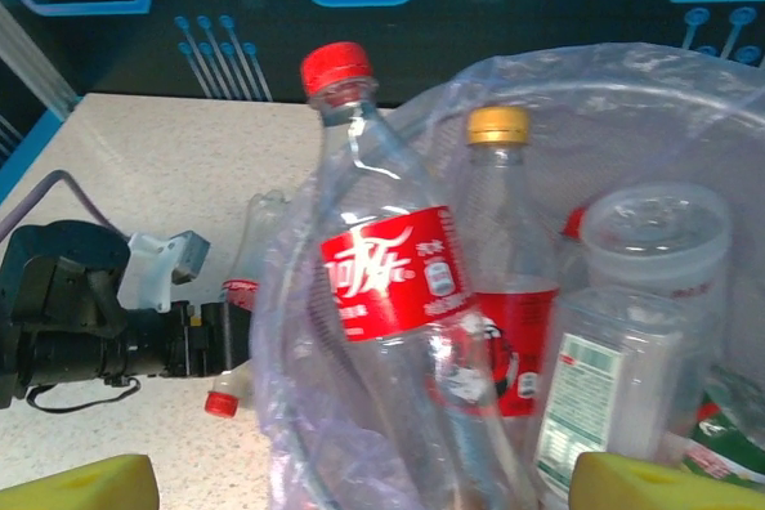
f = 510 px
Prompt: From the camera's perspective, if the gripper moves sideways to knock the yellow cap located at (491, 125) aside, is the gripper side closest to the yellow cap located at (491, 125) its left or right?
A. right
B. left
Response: A

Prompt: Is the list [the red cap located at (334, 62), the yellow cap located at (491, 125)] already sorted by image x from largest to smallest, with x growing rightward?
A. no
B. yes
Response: A

